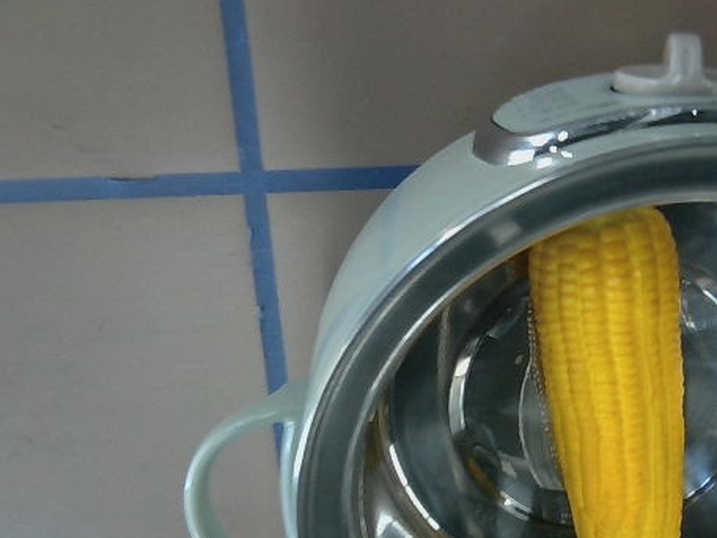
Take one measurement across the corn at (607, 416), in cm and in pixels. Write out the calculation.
Physical size ≈ 4.8 cm
Endpoints: (550, 422), (682, 409)
Apparent size = √((682 − 550)² + (422 − 409)²) = 133 px
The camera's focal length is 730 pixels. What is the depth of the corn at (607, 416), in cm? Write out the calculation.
Depth = focal length × physical size / apparent size = 730 × 4.8 / 133 = 26.3 cm
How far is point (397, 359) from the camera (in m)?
0.208
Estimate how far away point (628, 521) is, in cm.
27.6
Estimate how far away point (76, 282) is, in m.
0.332
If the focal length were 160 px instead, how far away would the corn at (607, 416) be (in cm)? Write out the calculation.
Depth = focal length × physical size / apparent size = 160 × 4.8 / 133 = 5.8 cm
